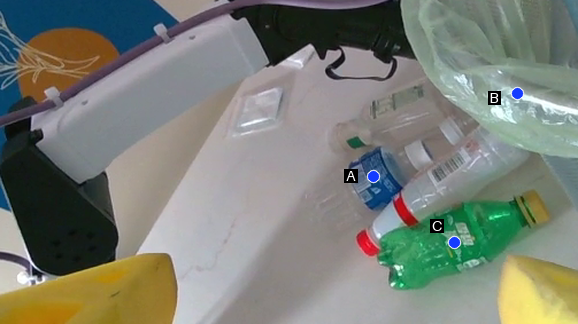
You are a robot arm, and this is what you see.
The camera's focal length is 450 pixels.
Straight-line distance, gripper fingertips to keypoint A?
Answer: Approximately 408 millimetres.
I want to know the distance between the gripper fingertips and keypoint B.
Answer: Approximately 126 millimetres.
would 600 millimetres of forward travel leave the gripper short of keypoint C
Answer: No.
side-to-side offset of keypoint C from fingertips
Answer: 108 millimetres to the right.
